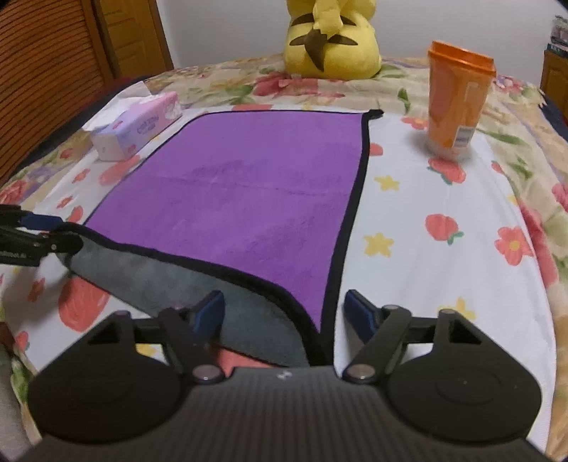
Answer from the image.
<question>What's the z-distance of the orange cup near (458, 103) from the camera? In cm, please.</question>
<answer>20.7cm</answer>
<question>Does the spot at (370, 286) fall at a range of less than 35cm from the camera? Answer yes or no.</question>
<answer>yes</answer>
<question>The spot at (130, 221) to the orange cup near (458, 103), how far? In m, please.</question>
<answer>0.367m</answer>
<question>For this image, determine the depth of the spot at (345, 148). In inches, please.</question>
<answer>11.1in</answer>
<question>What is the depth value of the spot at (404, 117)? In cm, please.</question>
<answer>34.5cm</answer>
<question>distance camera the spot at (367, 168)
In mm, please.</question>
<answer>255mm</answer>
